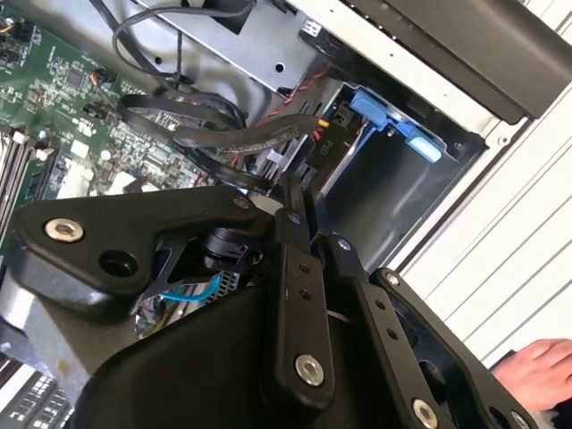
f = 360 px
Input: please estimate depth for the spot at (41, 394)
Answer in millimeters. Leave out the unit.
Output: 338
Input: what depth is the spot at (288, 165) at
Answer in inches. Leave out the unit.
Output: 7.2
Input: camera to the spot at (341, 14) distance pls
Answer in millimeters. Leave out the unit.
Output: 132
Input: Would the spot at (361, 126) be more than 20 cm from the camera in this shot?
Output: Nope.
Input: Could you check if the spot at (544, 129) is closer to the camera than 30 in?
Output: Yep.
